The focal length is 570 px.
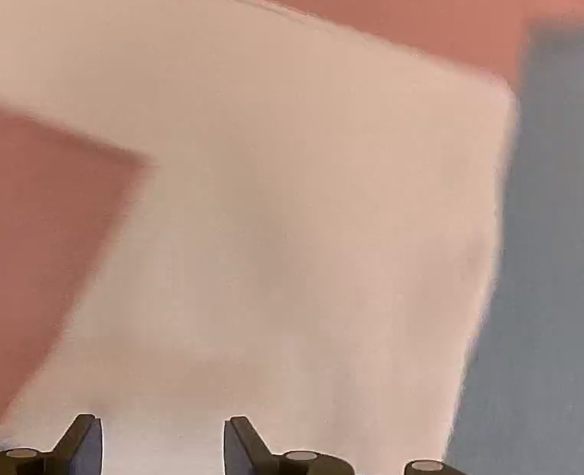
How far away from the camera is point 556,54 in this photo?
256 millimetres

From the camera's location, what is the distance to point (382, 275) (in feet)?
0.631

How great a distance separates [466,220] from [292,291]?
0.238 ft

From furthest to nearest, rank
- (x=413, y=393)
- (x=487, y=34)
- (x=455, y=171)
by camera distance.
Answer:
(x=487, y=34) → (x=455, y=171) → (x=413, y=393)

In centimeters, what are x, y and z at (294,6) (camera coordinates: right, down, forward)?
(0.5, -10.2, 24.1)

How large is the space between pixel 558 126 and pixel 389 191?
0.096m

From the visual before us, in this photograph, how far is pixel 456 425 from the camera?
0.175 meters

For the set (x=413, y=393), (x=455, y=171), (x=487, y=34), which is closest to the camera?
(x=413, y=393)

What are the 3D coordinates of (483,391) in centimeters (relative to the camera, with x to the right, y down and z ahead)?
(6.7, 4.9, 18.1)

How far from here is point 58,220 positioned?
184 mm

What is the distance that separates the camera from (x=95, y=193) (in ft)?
0.625

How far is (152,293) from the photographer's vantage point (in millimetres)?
180

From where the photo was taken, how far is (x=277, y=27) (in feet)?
0.765

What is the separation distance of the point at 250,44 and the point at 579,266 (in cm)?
15.8

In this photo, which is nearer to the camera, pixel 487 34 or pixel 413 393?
pixel 413 393

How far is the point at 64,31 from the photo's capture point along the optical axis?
221 mm

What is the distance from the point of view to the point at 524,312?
0.195 metres

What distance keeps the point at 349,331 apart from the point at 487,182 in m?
0.085

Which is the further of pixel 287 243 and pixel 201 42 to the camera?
pixel 201 42

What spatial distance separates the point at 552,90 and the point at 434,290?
126 millimetres

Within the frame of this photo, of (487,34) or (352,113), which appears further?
(487,34)

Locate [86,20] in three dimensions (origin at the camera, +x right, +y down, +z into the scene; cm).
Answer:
(-8.4, -9.7, 22.4)

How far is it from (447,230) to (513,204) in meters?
0.034
